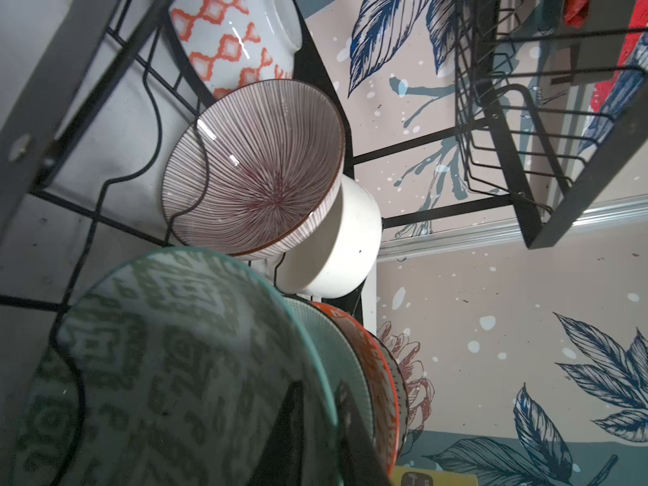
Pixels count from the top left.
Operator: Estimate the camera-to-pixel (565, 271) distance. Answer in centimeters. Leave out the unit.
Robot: 60.6
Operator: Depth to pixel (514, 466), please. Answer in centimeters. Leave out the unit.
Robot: 46.7
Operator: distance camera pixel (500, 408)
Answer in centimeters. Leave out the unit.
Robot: 51.7
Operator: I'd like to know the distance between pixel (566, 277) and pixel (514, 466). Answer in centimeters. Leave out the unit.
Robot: 36.8
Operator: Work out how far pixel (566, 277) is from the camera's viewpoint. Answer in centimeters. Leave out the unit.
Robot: 59.7
